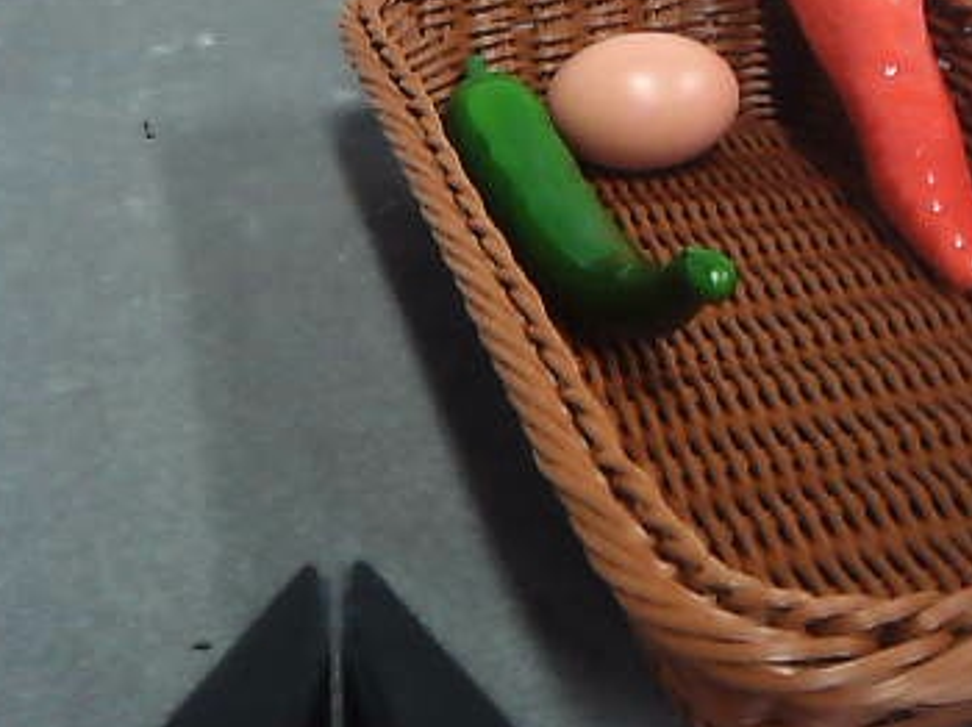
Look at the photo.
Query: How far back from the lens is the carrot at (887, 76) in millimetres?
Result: 370 mm
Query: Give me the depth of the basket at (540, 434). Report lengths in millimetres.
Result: 228 mm
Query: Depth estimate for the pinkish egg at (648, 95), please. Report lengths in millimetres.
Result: 385 mm
